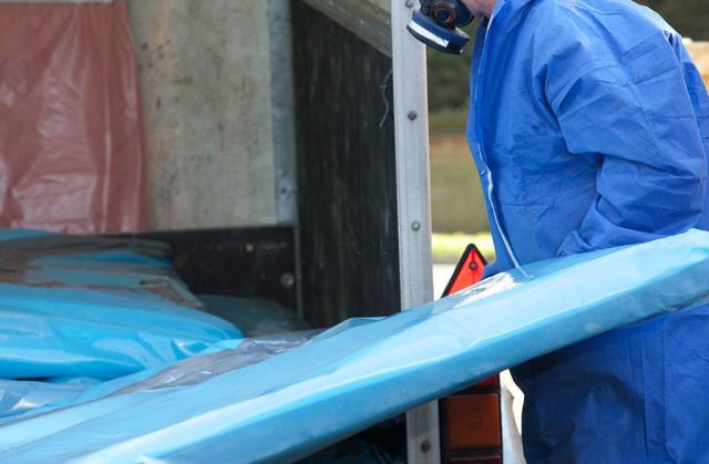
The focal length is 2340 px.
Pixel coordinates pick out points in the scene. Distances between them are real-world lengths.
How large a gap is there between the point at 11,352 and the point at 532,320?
2467mm

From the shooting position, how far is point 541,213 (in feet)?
17.7

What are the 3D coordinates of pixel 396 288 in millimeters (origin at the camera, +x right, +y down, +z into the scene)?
(110, 149, 6180)

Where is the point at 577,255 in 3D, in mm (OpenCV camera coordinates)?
(456, 48, 4777)

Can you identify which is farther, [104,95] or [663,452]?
[104,95]

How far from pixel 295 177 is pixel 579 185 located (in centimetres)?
500

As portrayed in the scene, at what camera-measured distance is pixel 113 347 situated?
252 inches

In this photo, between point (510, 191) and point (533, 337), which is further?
point (510, 191)

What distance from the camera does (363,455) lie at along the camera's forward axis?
5937 millimetres

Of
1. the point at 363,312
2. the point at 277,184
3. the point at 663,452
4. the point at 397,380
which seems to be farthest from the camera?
the point at 277,184

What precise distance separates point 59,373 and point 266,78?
410 cm

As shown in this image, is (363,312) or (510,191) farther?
(363,312)

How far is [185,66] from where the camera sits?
1030cm

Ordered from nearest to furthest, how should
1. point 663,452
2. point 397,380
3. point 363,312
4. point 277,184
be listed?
1. point 397,380
2. point 663,452
3. point 363,312
4. point 277,184

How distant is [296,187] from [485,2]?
4.69 m

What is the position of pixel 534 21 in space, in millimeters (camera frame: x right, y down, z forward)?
(407, -476, 5285)

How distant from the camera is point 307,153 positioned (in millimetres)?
9430

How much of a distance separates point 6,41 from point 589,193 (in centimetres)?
541

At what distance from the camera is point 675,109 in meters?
5.07

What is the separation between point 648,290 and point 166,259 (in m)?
6.04

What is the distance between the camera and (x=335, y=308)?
8.34 meters

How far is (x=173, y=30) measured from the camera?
10250 millimetres

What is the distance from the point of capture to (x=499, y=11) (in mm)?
5387
